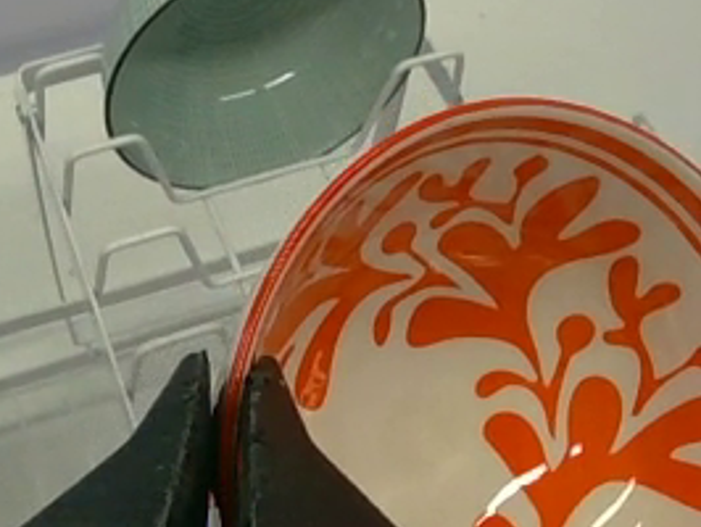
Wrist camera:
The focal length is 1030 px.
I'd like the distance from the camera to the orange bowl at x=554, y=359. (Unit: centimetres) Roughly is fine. 21 centimetres
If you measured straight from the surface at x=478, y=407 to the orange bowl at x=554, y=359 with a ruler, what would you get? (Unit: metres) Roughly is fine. 0.02 metres
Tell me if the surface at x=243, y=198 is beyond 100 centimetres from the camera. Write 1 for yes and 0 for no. 0
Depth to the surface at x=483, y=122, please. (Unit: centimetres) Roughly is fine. 18 centimetres
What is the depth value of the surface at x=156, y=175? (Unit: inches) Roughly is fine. 14 inches
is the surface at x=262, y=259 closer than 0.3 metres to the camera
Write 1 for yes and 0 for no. 0
